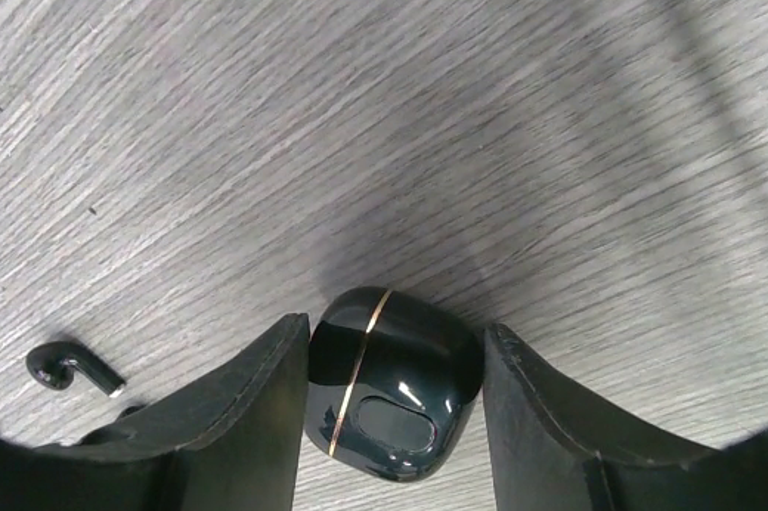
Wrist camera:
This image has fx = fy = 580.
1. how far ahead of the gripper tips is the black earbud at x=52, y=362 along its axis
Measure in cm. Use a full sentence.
Measured along the approach axis, the fingertips are short of the black earbud at x=52, y=362 by 1.6 centimetres.
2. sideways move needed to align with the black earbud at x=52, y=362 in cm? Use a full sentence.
Relative to the jaws, the side-to-side position of the black earbud at x=52, y=362 is 11.5 centimetres to the left.
